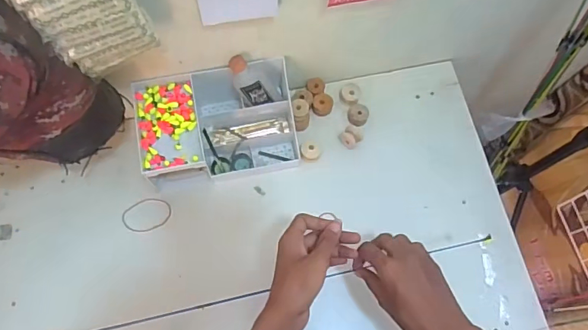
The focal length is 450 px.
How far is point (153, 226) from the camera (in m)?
0.71
